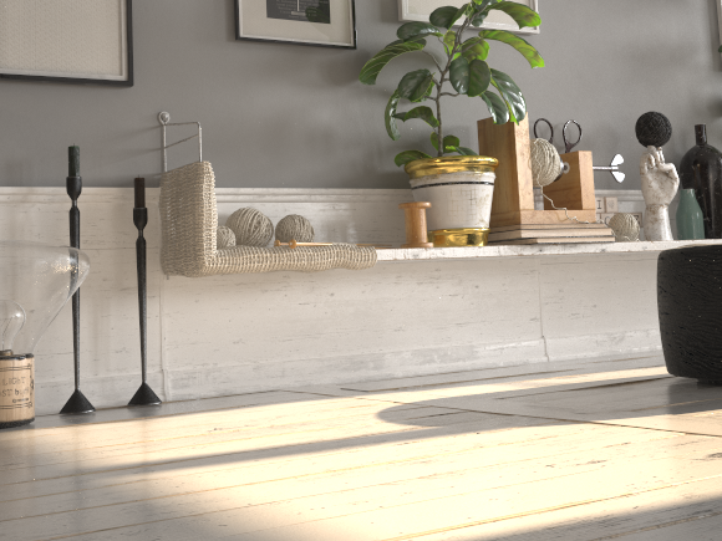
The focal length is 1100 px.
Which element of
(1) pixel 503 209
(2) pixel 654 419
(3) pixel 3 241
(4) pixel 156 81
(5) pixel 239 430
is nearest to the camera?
(2) pixel 654 419

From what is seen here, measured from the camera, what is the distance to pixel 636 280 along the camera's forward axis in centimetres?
409

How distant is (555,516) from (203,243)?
1765mm

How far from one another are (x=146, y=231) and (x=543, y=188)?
1412mm

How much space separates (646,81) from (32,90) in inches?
91.7

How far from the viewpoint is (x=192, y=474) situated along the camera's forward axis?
1772mm

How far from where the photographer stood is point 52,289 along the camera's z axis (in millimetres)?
2609

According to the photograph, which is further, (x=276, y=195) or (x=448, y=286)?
(x=448, y=286)

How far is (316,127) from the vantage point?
344cm

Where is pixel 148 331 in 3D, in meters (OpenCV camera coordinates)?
(-0.59, 0.17, 3.15)

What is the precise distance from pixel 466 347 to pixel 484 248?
44 cm

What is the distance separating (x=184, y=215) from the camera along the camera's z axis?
2.97 metres

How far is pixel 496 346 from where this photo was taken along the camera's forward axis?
373cm

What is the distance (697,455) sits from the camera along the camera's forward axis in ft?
5.40

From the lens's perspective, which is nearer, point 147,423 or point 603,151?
point 147,423

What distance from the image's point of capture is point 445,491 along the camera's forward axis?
1488mm

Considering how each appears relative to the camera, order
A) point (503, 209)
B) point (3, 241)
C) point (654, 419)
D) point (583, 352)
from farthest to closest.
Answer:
point (583, 352)
point (503, 209)
point (3, 241)
point (654, 419)

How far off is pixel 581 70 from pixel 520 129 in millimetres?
643

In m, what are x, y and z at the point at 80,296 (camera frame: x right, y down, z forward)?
(-0.76, 0.07, 3.06)

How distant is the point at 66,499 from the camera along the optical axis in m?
1.62

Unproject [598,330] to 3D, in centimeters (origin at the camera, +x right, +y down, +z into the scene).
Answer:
(86, 21, 398)

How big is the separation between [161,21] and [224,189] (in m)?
0.53

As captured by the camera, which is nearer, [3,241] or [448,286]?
[3,241]
